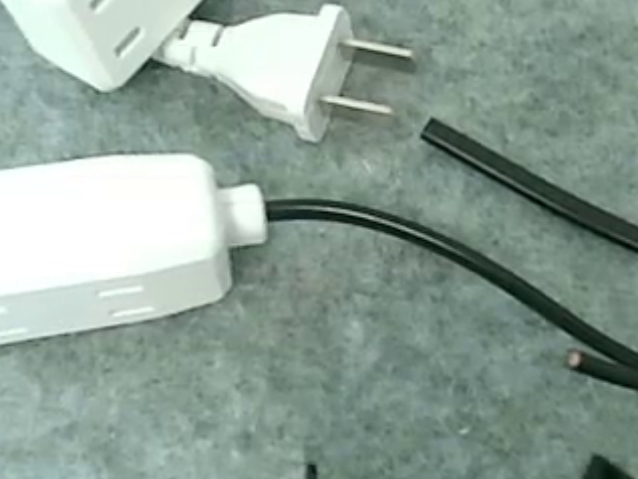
### Is the spot at 486,409 at a shallower depth than the spot at 5,39? Return a boolean.
True

### How far is the spot at 174,461 from where the picture was taken?
16.5cm

### From the camera, how far is the spot at 373,200?
18.2cm

### Depth reading at the spot at 170,262?
15.2cm

### What's the depth to the spot at 276,162?
18.7cm

### What's the camera's distance to the spot at 582,341?
16.8cm

